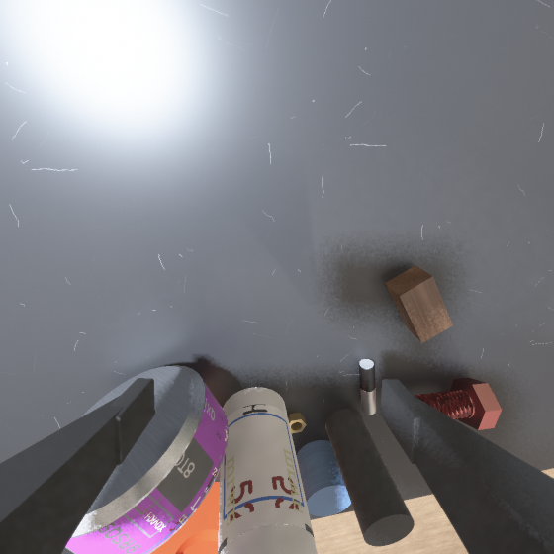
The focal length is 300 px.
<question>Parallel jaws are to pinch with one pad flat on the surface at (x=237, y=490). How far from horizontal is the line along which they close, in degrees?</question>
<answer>Roughly 0°.</answer>
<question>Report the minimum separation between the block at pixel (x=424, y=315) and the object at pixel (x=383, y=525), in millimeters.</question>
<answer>Roughly 76 mm.</answer>
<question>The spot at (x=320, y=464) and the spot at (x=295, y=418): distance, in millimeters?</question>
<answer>Roughly 40 mm.</answer>
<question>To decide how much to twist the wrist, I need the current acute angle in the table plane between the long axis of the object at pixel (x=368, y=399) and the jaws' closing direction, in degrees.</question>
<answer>Roughly 79°.</answer>
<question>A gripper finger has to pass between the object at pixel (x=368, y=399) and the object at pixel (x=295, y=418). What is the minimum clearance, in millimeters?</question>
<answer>Roughly 43 mm.</answer>
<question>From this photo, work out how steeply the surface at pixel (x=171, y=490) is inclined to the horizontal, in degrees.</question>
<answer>Roughly 36°.</answer>
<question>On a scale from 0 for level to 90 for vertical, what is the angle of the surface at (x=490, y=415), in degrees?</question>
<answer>Roughly 1°.</answer>
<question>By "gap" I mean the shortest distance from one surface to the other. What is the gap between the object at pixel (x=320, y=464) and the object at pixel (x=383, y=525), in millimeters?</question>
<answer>Roughly 7 mm.</answer>
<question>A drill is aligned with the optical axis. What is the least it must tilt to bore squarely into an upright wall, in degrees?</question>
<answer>Roughly 65°.</answer>
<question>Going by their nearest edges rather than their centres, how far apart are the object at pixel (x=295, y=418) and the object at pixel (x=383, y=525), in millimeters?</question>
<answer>Roughly 19 mm.</answer>
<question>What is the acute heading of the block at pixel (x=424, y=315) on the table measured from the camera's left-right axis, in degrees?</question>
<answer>Roughly 58°.</answer>
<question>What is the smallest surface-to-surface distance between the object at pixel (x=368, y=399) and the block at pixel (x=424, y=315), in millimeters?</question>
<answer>Roughly 32 mm.</answer>
